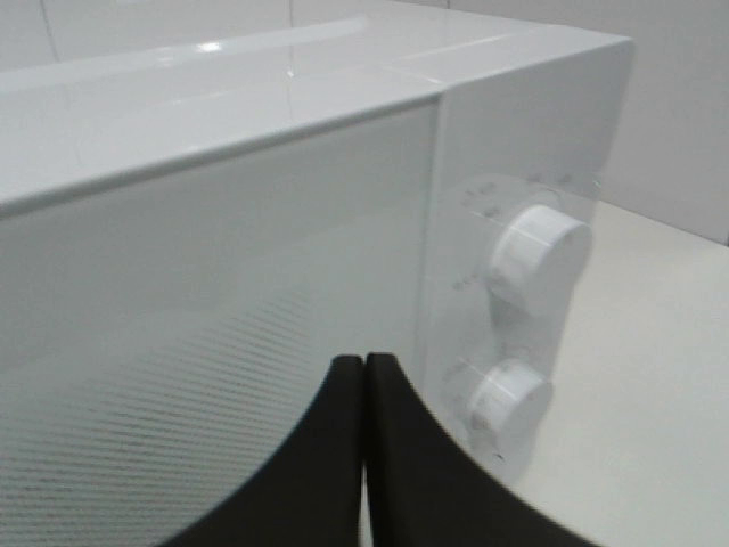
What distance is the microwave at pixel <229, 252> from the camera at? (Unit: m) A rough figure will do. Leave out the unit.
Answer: 0.15
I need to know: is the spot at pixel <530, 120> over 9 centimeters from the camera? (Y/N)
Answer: Y
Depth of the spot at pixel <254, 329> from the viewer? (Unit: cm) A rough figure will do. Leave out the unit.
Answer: 16
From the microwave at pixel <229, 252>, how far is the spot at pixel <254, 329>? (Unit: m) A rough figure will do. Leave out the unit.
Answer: 0.03
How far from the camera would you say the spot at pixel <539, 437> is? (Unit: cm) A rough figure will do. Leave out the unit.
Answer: 37
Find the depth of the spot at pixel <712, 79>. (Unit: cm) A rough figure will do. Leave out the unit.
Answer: 54
